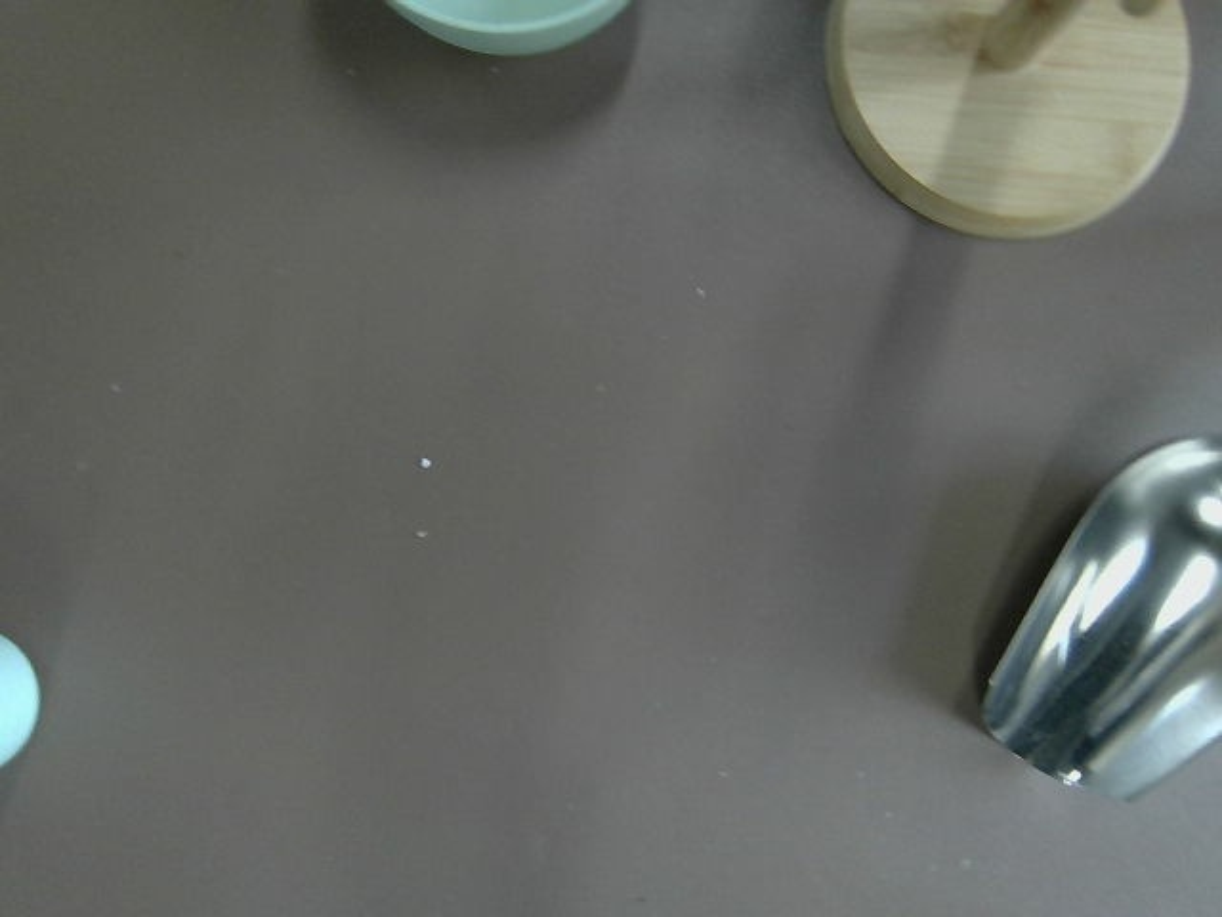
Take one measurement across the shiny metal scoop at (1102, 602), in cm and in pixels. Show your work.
Physical size ≈ 11.6 cm
Edges: (1102, 491), (1102, 791)
Apparent size = 791 - 491 = 300 px
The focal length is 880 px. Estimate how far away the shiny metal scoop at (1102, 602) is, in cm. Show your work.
Distance from the camera = focal length · physical size / apparent size = 880 · 11.6 / 300 = 34.0 cm
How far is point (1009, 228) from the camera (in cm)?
36.0
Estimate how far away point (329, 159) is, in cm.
36.2
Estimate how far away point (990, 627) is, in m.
0.354
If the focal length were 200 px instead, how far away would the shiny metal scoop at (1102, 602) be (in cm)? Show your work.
Distance from the camera = focal length · physical size / apparent size = 200 · 11.6 / 300 = 7.7 cm
